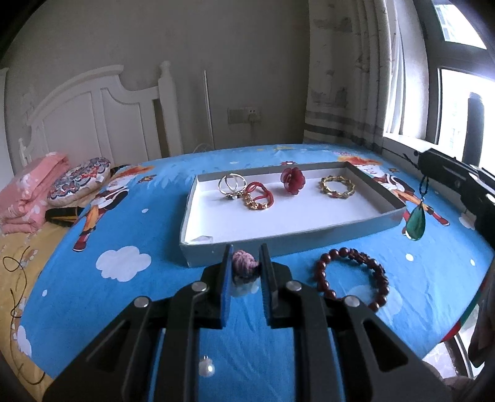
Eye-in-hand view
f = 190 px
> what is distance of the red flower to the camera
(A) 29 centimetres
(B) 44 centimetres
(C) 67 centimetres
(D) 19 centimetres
(A) 29 centimetres
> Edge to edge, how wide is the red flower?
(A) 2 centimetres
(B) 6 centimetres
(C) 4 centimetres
(C) 4 centimetres
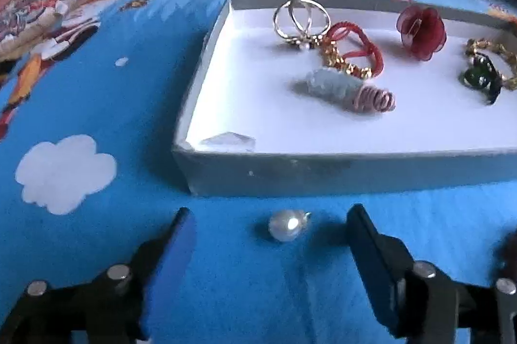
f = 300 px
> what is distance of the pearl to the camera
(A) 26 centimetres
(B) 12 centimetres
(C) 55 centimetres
(B) 12 centimetres
